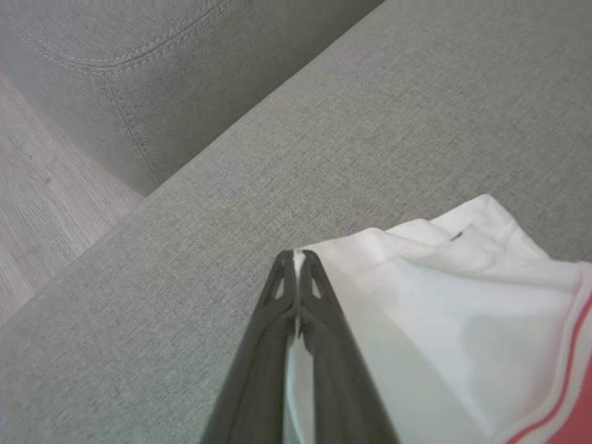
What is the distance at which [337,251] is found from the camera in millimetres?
133

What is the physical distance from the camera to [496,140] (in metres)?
0.155

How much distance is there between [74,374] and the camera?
13.7 centimetres

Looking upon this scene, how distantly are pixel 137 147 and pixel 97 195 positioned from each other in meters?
0.354

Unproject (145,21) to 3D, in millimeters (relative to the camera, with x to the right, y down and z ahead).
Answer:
(-117, -155, 233)

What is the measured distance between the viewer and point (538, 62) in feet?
0.559

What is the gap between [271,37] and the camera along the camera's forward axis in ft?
0.950

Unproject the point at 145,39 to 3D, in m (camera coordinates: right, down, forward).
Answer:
(-0.116, -0.142, 0.234)

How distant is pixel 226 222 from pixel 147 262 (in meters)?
0.046

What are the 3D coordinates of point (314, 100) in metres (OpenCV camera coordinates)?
(0.011, -0.073, 0.184)

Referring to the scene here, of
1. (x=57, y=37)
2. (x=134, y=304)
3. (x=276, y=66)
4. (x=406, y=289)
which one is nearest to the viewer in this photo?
(x=406, y=289)

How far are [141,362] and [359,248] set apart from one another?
0.369ft

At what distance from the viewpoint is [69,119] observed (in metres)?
0.280

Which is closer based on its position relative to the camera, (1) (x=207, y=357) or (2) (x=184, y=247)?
(1) (x=207, y=357)

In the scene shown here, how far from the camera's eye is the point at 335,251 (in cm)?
13.3

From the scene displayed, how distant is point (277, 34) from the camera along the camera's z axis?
29.1cm

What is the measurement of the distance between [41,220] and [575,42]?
29.43 inches

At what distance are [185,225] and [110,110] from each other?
0.163m

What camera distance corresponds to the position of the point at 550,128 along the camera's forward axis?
0.508 feet

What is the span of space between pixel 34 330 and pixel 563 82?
0.320 meters

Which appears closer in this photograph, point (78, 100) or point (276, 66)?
point (78, 100)

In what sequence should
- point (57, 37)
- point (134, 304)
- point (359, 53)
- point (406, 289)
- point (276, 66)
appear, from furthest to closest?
point (276, 66) > point (57, 37) > point (359, 53) > point (134, 304) > point (406, 289)

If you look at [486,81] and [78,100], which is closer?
[486,81]
